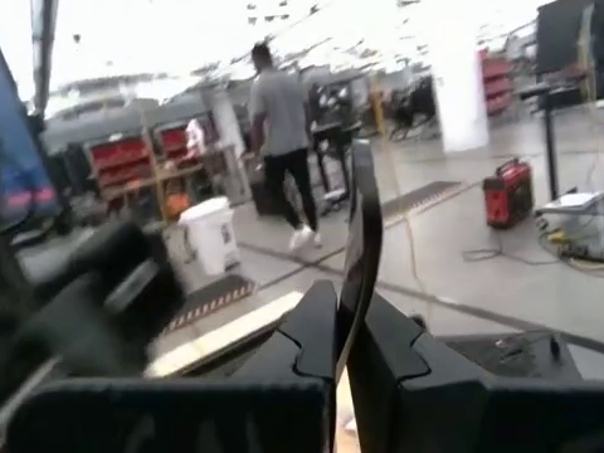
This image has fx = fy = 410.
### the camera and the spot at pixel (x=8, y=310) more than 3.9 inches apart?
Yes.

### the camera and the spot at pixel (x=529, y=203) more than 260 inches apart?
No.

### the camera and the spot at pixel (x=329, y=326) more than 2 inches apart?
Yes.

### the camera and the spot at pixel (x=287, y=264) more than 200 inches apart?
No.

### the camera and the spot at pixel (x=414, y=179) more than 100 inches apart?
Yes.

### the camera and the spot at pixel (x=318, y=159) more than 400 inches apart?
No.

